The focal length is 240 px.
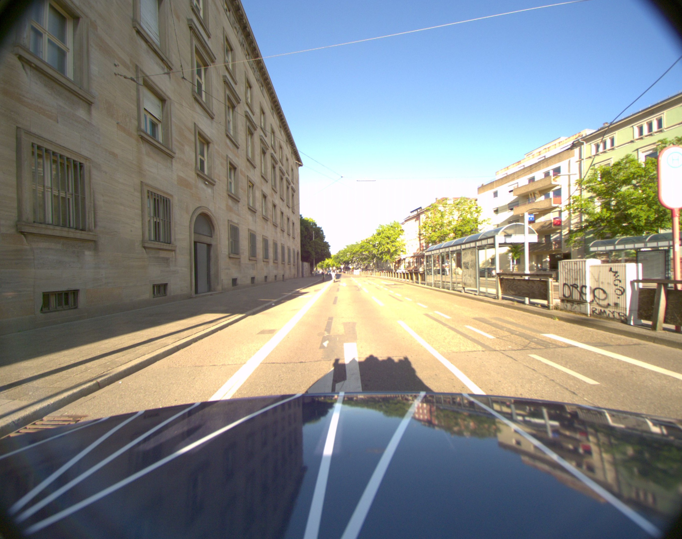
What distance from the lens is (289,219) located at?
33576 millimetres

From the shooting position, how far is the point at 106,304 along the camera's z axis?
751 centimetres

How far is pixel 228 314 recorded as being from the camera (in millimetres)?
8805

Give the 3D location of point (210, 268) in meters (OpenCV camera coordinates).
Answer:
(-7.72, -0.20, 13.97)

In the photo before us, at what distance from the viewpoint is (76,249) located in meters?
6.69

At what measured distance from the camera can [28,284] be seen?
5674mm

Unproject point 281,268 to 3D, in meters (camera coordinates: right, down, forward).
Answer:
(-7.22, -0.48, 28.48)

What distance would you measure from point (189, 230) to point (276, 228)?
1549 cm

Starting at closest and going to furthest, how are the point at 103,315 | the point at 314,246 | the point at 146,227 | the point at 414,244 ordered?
the point at 103,315
the point at 146,227
the point at 314,246
the point at 414,244

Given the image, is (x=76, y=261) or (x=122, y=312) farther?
(x=122, y=312)

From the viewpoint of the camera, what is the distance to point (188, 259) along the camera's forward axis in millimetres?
11511

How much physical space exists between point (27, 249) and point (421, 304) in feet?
39.4

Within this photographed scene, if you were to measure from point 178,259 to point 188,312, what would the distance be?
3286 mm

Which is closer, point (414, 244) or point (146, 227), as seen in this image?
point (146, 227)

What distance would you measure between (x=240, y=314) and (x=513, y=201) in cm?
4245

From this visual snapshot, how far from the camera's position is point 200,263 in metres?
12.9

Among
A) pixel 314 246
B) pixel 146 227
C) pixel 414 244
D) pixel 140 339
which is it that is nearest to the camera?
pixel 140 339

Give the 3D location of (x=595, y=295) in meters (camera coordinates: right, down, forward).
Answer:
(6.20, 0.57, 5.87)

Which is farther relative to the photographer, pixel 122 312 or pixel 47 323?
pixel 122 312

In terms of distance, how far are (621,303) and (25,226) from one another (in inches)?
540

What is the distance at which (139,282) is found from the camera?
28.6 ft

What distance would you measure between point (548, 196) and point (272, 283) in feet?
124

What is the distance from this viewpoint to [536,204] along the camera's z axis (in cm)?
3169
